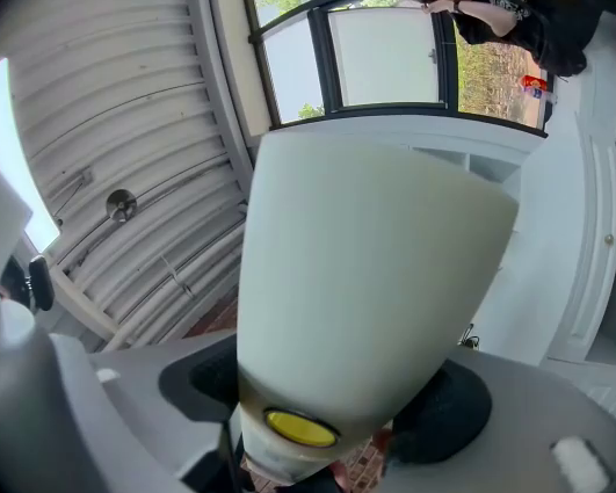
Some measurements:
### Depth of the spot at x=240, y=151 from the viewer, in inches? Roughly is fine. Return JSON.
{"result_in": 57}

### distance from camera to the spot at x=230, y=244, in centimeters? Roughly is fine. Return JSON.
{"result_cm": 143}

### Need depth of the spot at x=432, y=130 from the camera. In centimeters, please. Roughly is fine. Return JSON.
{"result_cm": 66}

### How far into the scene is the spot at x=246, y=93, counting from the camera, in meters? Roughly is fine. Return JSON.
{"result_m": 1.19}

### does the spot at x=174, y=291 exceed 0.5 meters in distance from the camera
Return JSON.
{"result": true}

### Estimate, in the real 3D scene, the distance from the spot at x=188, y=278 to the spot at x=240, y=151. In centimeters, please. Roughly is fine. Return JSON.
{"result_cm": 118}

